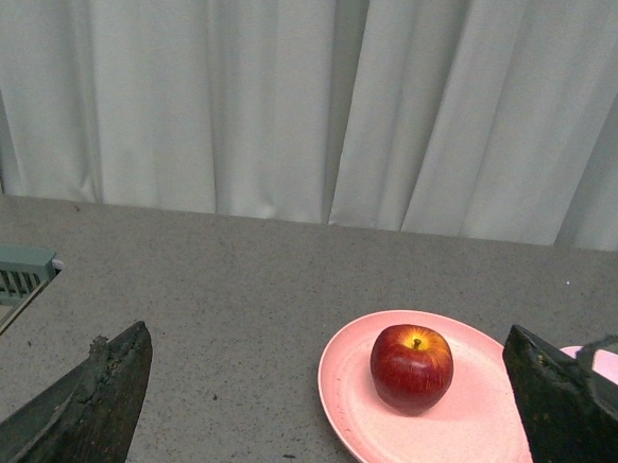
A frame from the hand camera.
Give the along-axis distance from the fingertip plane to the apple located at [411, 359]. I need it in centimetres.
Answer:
20.8 cm
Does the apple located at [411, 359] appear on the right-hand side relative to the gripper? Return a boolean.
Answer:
True
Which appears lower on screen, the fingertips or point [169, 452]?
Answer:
Point [169, 452]
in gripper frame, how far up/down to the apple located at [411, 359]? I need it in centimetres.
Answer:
20.2 cm down
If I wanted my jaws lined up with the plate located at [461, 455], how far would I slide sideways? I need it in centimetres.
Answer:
15.1 cm to the right
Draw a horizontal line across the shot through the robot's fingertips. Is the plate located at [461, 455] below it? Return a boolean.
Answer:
True
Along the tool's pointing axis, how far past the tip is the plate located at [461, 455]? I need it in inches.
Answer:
6.4 in
